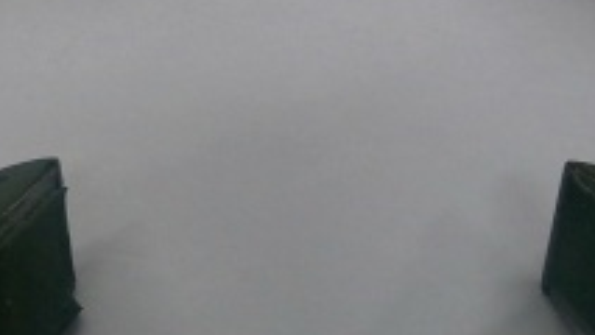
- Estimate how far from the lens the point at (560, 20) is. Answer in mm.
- 151 mm
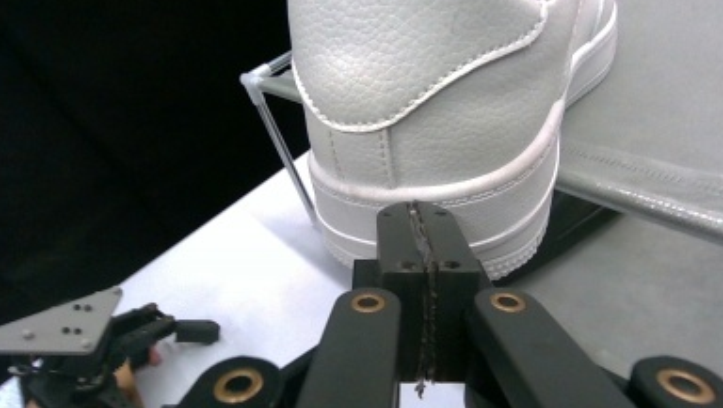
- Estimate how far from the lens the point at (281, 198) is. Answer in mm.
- 555 mm
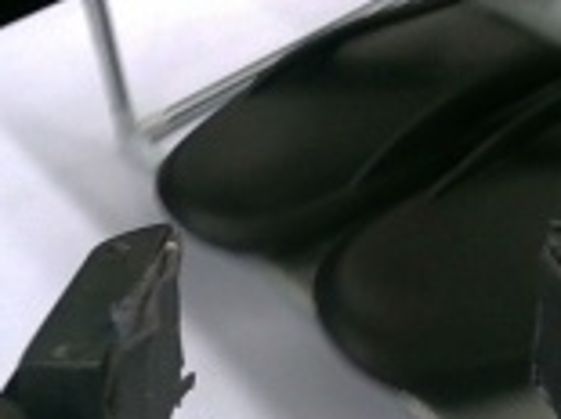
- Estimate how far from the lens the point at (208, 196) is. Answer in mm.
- 335 mm
